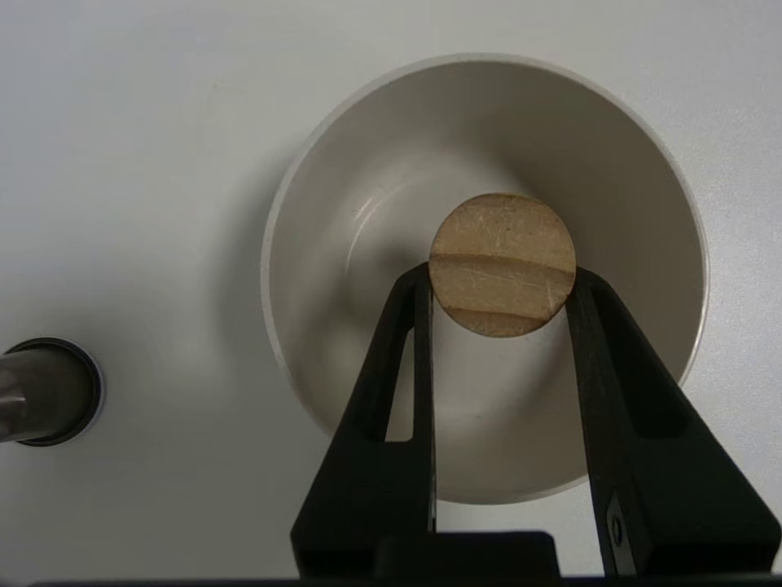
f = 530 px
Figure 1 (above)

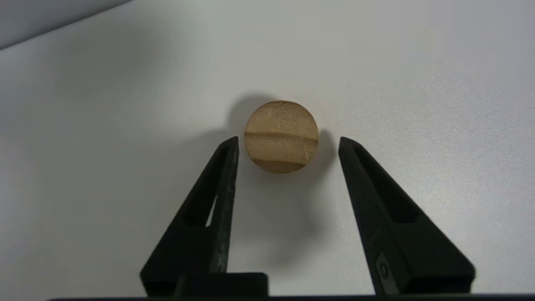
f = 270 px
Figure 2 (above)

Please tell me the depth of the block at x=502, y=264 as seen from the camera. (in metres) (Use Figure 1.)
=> 0.118
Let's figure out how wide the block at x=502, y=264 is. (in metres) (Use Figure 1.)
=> 0.033
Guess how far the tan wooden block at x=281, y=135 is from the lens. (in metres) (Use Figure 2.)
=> 0.120
